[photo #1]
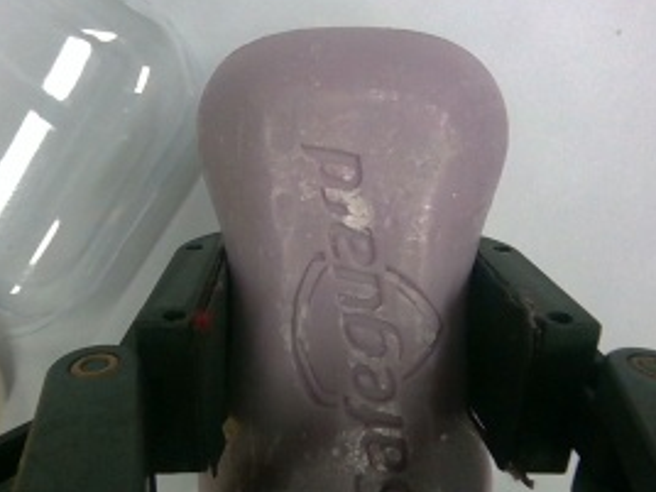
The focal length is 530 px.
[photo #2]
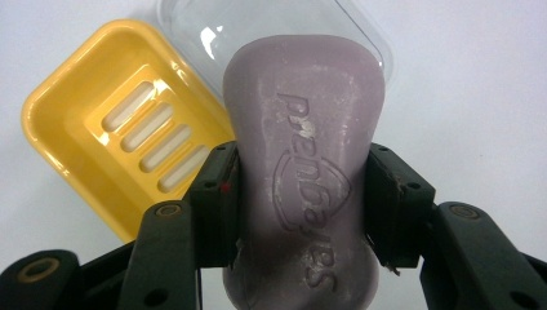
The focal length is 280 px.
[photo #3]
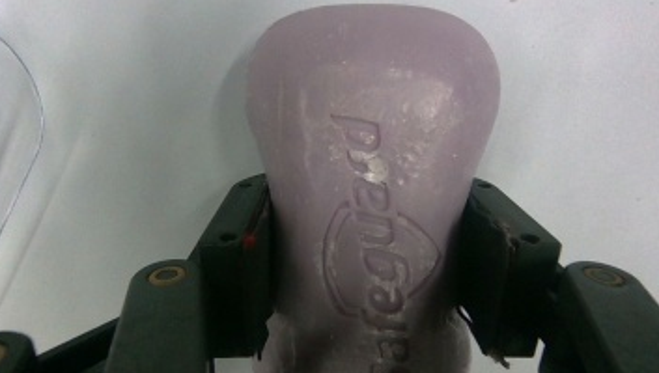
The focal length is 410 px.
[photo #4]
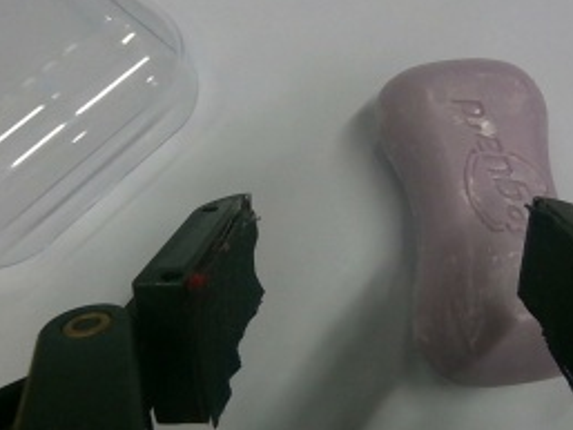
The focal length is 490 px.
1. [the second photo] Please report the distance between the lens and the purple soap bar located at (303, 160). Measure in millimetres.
Roughly 70 mm from the viewpoint.
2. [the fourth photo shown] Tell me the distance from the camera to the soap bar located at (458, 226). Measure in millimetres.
Maybe 116 mm.
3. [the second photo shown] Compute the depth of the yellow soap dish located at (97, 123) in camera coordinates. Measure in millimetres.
Close to 175 mm.
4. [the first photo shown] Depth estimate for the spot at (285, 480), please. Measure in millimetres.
Somewhere near 73 mm.
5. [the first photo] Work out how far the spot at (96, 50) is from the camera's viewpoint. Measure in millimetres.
The spot at (96, 50) sits about 140 mm away.
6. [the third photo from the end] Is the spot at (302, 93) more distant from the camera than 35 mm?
Yes.
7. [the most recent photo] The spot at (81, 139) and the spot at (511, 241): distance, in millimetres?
That's roughly 133 mm.
